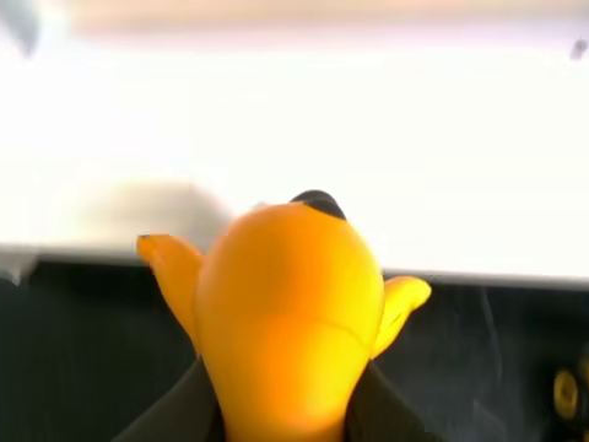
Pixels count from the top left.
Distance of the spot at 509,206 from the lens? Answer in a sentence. In this image, the depth of the spot at 509,206 is roughly 24.2cm.
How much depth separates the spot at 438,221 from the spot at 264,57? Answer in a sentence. Taking the spot at 438,221 as the reference, the spot at 264,57 is farther away by 6.1cm.
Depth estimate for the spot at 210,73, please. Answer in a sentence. The estimated depth of the spot at 210,73 from the camera is 29.4cm.
